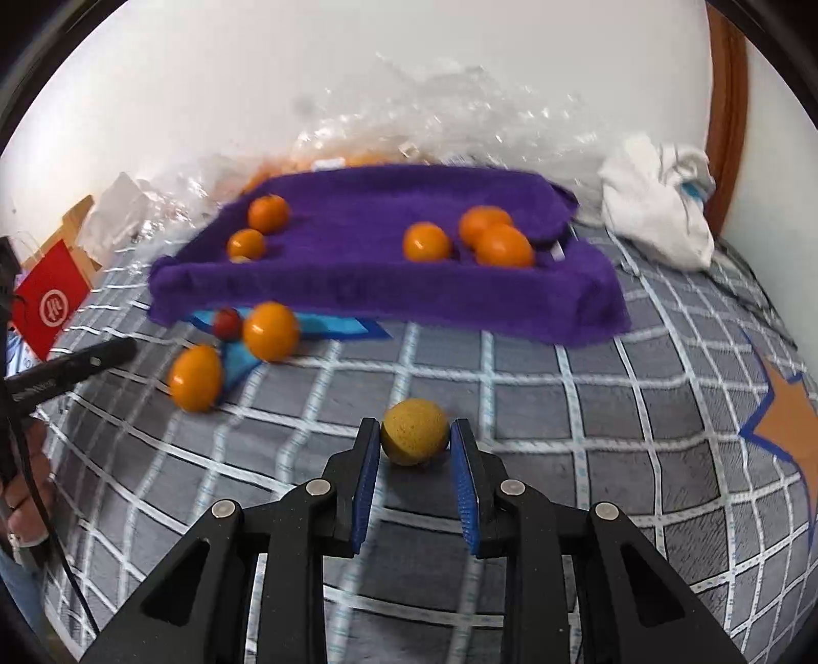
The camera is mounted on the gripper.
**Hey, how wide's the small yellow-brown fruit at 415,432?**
around 2.5 cm

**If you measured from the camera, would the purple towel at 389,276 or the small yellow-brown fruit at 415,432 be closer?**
the small yellow-brown fruit

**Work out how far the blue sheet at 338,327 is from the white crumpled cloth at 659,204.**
around 28.6 cm

